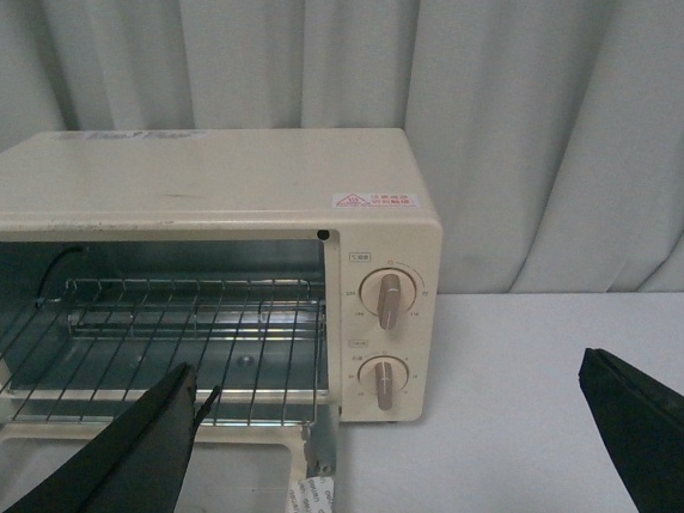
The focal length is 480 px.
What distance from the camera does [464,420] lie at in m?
0.415

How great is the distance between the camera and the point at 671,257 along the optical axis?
0.551m

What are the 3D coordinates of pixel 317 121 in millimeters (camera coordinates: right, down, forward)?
(-23, -129, 453)

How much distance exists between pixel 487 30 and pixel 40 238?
1.238ft

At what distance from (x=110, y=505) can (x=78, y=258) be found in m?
0.454

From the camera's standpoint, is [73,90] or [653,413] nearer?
[653,413]

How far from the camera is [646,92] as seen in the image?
41.7cm

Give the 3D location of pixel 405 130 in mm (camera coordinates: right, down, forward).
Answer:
(61, -120, 455)

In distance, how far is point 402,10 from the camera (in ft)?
1.336

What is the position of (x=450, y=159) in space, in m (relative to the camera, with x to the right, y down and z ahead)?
(0.107, -0.096, 0.473)

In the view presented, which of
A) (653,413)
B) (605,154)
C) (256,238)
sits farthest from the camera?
(605,154)

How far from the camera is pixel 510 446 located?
39.3 cm

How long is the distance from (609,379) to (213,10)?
40.9cm

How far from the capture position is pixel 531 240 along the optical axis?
21.13 inches

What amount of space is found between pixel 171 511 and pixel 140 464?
1.8 centimetres

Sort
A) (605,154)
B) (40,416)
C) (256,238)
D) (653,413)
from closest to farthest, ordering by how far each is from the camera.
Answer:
(653,413), (256,238), (40,416), (605,154)

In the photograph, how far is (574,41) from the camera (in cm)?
42.4

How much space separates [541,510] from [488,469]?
0.146 feet

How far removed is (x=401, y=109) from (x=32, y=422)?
0.415m

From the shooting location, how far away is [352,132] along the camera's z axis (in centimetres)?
44.7

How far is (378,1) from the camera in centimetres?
40.0

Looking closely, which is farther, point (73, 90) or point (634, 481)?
point (73, 90)

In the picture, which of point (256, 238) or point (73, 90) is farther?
point (73, 90)
